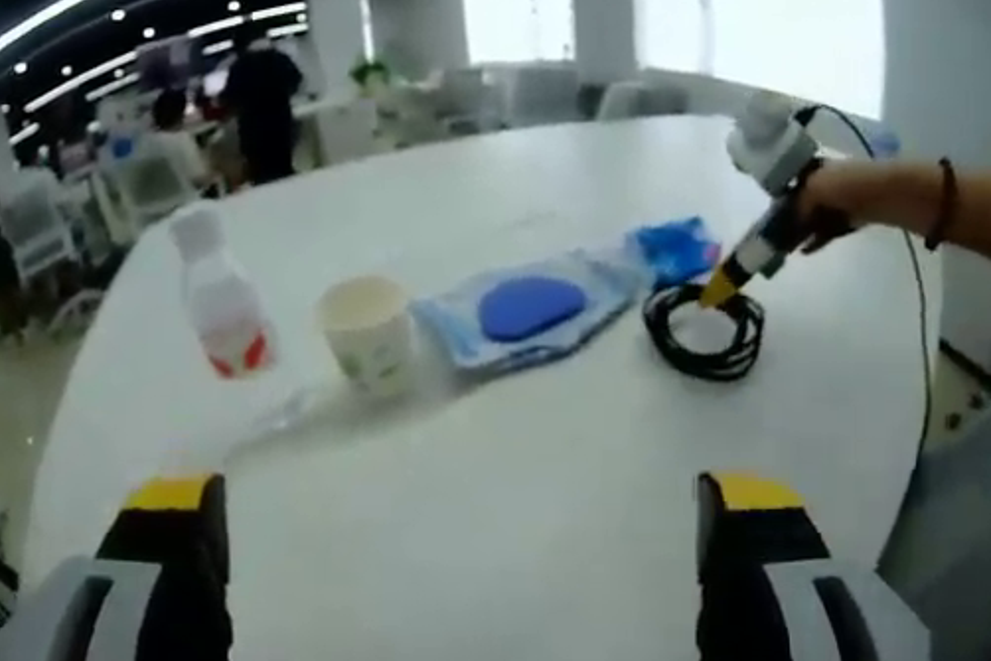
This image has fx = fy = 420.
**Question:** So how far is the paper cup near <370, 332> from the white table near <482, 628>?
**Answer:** about 0.19 meters

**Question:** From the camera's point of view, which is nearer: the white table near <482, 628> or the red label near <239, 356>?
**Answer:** the white table

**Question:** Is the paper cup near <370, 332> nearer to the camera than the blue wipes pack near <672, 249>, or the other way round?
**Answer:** the paper cup

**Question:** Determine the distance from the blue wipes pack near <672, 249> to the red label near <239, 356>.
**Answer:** about 0.45 meters

